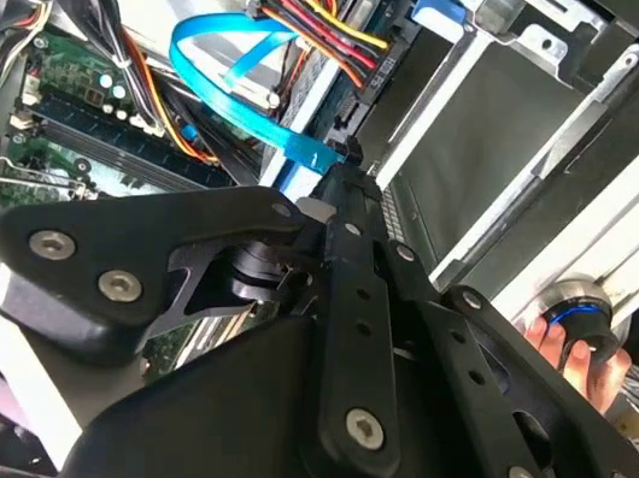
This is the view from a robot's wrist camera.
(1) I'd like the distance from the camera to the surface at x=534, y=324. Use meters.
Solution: 0.423 meters
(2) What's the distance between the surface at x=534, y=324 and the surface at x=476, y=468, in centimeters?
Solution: 39.5 centimeters
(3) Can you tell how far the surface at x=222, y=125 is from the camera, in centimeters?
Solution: 27.0 centimeters
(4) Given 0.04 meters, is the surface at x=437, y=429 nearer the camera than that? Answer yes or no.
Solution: no
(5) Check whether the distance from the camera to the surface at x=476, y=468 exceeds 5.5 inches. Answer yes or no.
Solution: no
